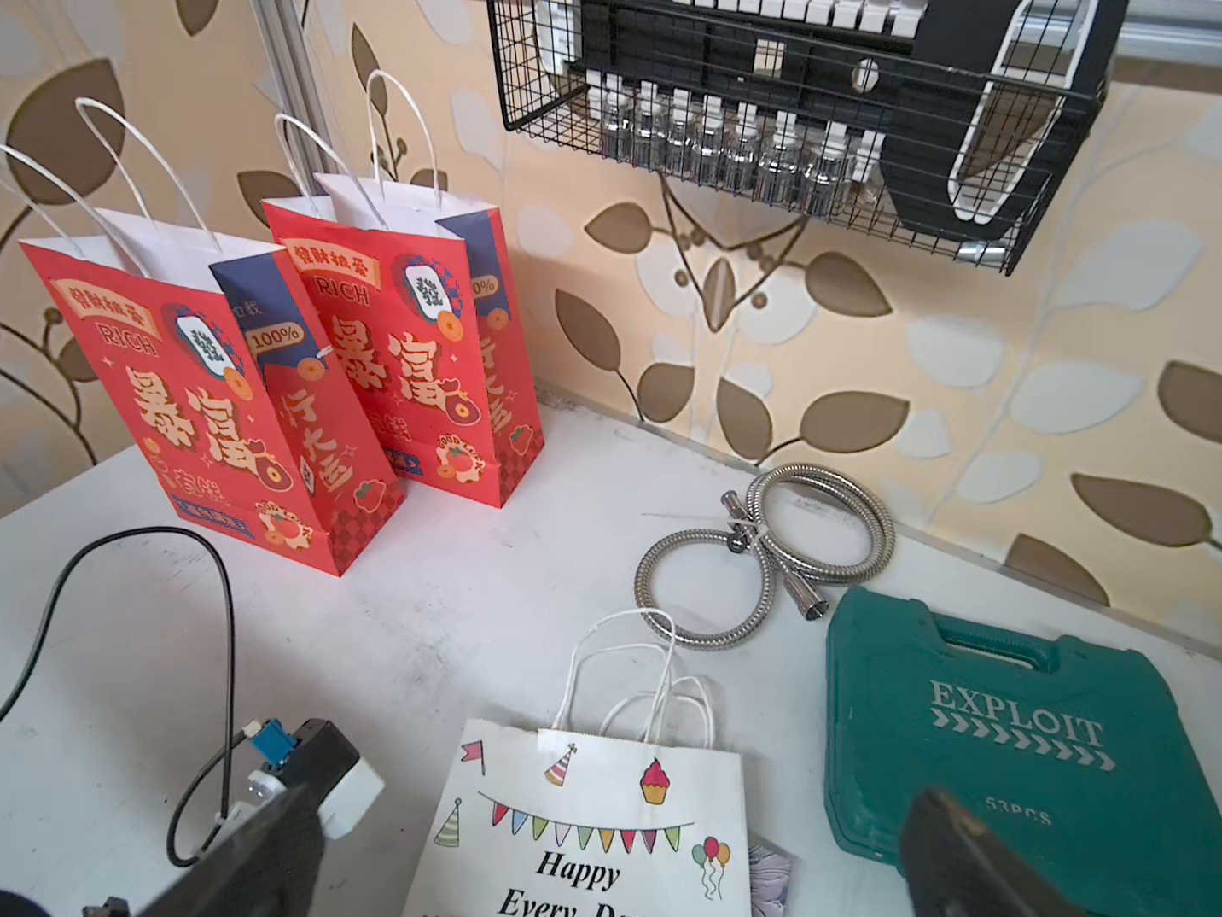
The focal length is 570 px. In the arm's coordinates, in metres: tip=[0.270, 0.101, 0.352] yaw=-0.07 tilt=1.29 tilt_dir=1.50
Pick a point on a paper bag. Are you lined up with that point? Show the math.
Paper bag: pixel (577, 852)
Spot straight below the gripper: below the picture
Gap right in the picture ≈ -0.021 m
Gap up in the picture ≈ 0.098 m
Picture right, in the arm's axes = (cos(yaw), sin(yaw)) = (cos(-0.07), sin(-0.07)) = (0.998, -0.070)
Picture up, in the arm's axes = (-sin(yaw), cos(yaw)) = (0.070, 0.998)
Move = gap right · picture right + gap up · picture up = -0.021 · (0.998, -0.070) + 0.098 · (0.070, 0.998) = (-0.014, 0.099) m
Goal = tip + move = (0.270, 0.101) + (-0.014, 0.099) = (0.256, 0.200) m
Length of the move = √((-0.014)² + 0.099²) = 0.100 m
Lined up (within 0.02 m)? 0.100 ≥ 0.02, so no
